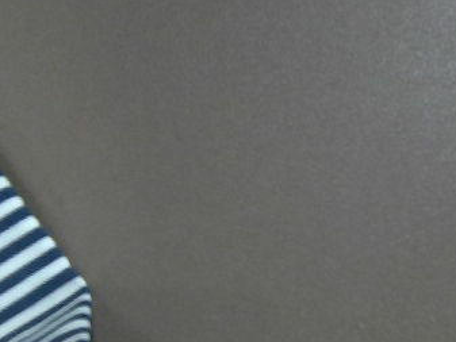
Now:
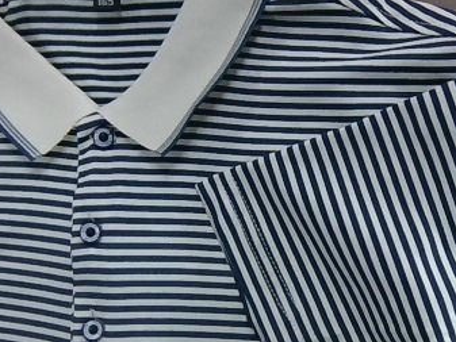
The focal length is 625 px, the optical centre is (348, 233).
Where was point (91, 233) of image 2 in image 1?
out of view
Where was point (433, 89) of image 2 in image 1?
out of view
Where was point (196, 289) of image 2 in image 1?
out of view
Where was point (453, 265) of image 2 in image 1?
out of view
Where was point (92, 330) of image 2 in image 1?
out of view
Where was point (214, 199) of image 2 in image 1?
out of view
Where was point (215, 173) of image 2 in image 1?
out of view
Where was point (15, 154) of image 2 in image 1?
out of view
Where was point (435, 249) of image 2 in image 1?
out of view
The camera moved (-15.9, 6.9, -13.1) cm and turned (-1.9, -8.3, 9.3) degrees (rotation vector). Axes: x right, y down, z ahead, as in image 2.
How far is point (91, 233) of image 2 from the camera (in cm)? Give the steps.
Same point in image 1: out of view, so can't triangulate
Estimated depth ≈ 31.8 cm
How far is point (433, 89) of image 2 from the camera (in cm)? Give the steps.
Same point in image 1: out of view, so can't triangulate
Estimated depth ≈ 29.7 cm
